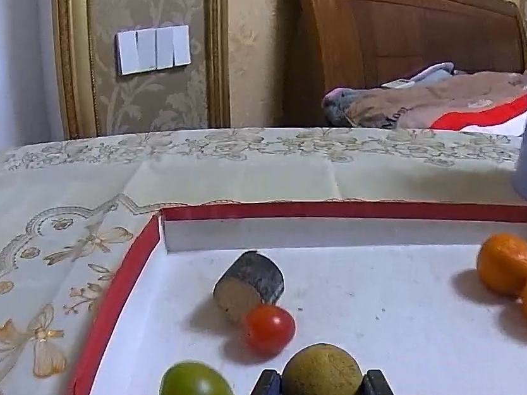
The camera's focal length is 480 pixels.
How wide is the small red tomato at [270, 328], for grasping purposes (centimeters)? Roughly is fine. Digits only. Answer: 3
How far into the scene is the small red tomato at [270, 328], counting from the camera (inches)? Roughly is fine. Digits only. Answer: 9
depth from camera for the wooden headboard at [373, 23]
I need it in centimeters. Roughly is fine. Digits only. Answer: 127
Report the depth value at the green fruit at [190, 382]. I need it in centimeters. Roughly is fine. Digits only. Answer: 19
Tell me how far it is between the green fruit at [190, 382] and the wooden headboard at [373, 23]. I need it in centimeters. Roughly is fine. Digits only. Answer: 135
